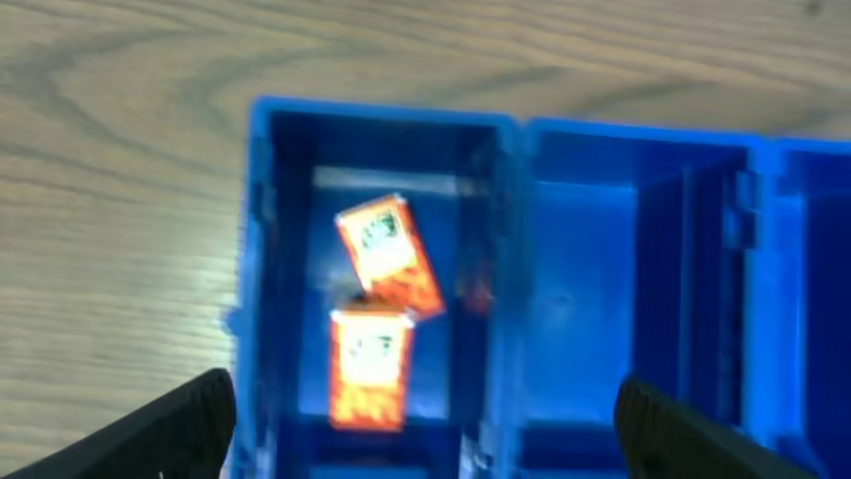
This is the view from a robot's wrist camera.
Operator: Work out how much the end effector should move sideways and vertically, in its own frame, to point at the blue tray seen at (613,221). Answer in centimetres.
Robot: right: 10.1, down: 2.4
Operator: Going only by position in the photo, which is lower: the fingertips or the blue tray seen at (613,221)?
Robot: the fingertips
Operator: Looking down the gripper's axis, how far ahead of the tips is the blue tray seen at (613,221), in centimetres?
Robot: 15.9
